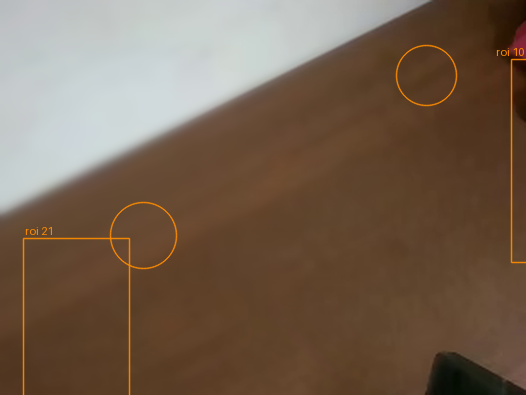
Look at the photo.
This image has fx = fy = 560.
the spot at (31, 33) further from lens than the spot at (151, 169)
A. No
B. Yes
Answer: A
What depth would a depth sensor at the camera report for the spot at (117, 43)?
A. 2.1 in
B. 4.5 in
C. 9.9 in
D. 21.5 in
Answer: D
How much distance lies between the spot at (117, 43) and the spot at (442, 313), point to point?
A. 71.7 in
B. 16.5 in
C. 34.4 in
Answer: B
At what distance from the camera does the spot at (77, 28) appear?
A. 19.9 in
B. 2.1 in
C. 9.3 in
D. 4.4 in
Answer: A
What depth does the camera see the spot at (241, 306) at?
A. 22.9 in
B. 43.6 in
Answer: A
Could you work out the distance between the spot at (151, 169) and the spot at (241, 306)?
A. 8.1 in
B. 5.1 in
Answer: A
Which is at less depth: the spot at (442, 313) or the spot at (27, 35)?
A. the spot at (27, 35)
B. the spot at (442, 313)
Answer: A
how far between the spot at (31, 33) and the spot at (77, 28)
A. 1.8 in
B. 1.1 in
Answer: A
